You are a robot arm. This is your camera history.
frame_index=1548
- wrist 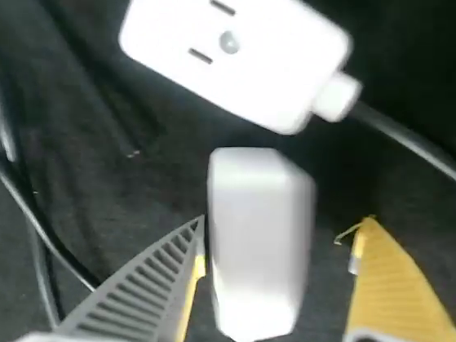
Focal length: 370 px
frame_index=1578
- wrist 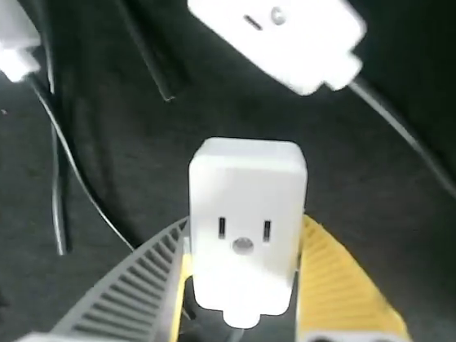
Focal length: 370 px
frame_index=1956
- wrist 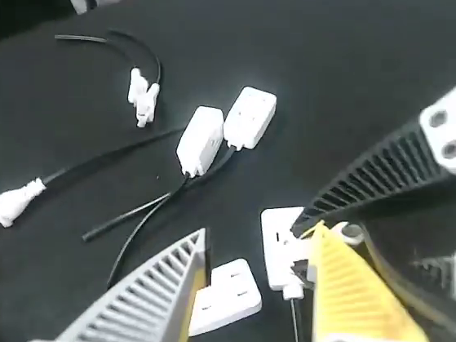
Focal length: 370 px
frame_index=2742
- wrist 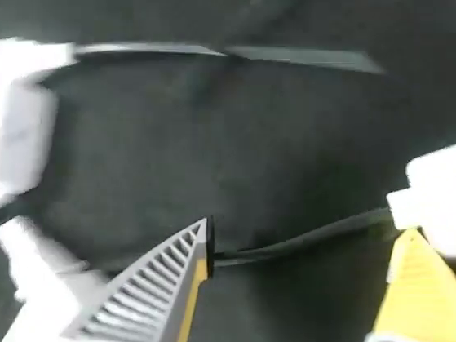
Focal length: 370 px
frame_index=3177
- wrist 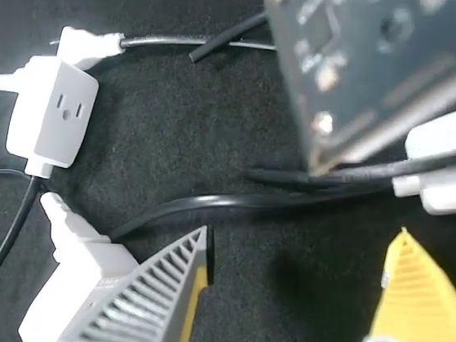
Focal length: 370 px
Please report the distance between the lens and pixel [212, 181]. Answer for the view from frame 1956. Approx. 12in
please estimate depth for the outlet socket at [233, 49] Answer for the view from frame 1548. Approx. 4in
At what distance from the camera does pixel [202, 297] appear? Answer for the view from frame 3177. Approx. 6in
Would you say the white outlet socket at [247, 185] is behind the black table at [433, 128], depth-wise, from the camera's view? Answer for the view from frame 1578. Nope
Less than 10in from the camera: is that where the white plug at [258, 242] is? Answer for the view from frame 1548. Yep
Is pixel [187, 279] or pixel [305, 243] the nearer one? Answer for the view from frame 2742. Pixel [187, 279]
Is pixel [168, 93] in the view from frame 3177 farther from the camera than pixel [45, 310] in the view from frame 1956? Nope
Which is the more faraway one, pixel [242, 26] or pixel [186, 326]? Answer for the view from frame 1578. Pixel [186, 326]
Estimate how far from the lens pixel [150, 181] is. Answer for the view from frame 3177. Approx. 7in
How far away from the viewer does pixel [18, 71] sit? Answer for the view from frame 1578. Approx. 6in
